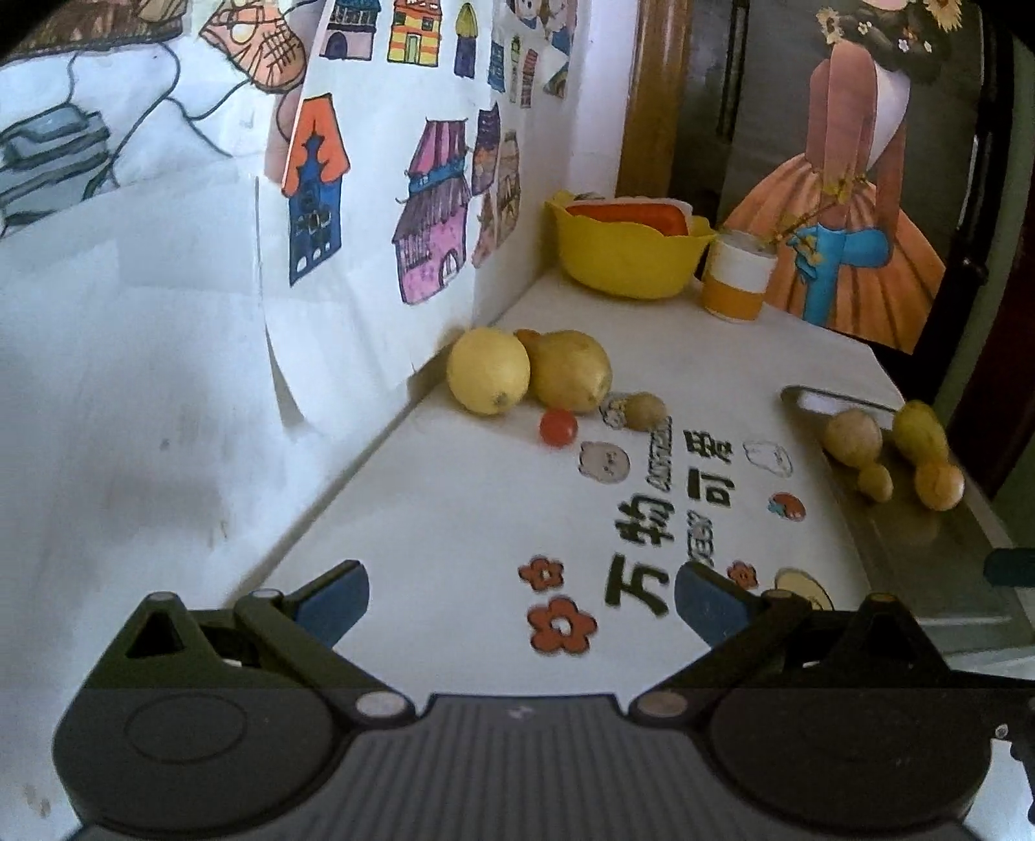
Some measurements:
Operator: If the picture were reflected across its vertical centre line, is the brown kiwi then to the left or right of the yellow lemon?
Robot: left
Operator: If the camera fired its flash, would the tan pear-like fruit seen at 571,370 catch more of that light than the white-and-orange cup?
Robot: yes
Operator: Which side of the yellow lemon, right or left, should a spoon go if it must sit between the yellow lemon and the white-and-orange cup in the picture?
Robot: right
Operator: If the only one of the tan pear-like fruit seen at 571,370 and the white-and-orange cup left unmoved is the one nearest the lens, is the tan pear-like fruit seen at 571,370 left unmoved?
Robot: yes
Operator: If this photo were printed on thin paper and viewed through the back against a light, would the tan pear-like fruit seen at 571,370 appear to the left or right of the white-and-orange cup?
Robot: right
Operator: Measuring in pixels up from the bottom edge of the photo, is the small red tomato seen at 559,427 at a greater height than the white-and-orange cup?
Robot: no
